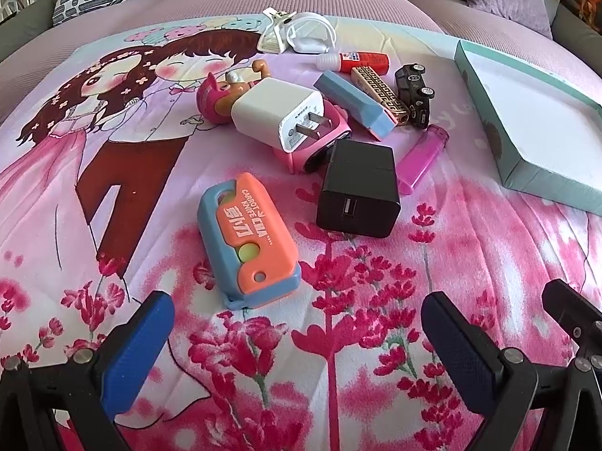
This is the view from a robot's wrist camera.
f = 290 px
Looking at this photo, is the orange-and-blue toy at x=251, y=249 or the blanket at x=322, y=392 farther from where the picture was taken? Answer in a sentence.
Between the orange-and-blue toy at x=251, y=249 and the blanket at x=322, y=392, the object deeper in the scene is the orange-and-blue toy.

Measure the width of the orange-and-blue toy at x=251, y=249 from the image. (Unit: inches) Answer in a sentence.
The estimated width of the orange-and-blue toy at x=251, y=249 is 1.6 in.

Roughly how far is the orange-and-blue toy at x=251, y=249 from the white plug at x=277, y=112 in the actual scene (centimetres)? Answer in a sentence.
The direct distance between the orange-and-blue toy at x=251, y=249 and the white plug at x=277, y=112 works out to 7.9 cm.

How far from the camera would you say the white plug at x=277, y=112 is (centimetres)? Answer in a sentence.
The white plug at x=277, y=112 appears at a camera distance of 16.0 cm.

